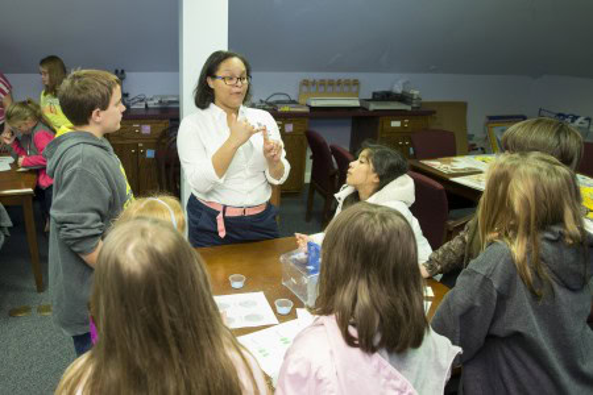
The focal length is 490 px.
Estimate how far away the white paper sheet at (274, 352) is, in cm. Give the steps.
Edge pixels: (256, 360), (312, 315)
Real size ≈ 21.4 cm
Size in the image = √((312 - 256)² + (360 - 315)²) = 72 px
Distance from the camera = focal length · real size / size in the image = 490 · 21.4 / 72 = 145.6 cm
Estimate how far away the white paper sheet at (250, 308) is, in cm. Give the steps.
Edge pixels: (213, 297), (278, 323)
Real size ≈ 23.1 cm
Size in the image = √((278 - 213)² + (323 - 297)²) = 70 px
Distance from the camera = focal length · real size / size in the image = 490 · 23.1 / 70 = 161.7 cm
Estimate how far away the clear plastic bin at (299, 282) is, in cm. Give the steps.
Edge pixels: (282, 254), (313, 306)
Real size ≈ 22.2 cm
Size in the image = √((313 - 282)² + (306 - 254)²) = 61 px
Distance from the camera = focal length · real size / size in the image = 490 · 22.2 / 61 = 178.3 cm
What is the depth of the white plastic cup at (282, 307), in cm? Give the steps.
Edge pixels: (274, 304), (293, 304)
Real size ≈ 6.5 cm
Size in the image = 293 - 274 = 19 px
Distance from the camera = focal length · real size / size in the image = 490 · 6.5 / 19 = 167.6 cm
